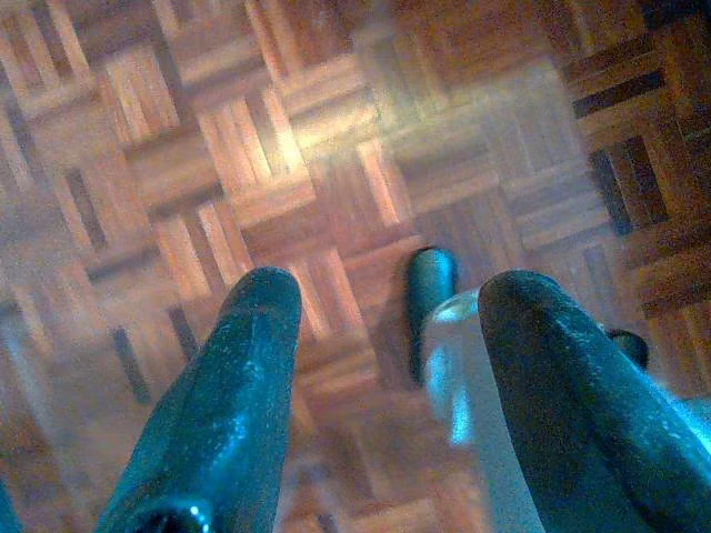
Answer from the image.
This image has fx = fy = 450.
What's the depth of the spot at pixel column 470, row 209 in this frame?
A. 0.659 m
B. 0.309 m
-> A
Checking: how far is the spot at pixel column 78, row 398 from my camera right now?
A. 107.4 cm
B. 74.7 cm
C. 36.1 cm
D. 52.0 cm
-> B
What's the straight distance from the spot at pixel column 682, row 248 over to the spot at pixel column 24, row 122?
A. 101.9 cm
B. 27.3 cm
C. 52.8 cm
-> A
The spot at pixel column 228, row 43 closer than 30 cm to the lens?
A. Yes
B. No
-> B
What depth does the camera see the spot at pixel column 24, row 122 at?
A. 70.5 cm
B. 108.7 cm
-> A
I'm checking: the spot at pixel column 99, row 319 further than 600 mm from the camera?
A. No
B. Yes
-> B
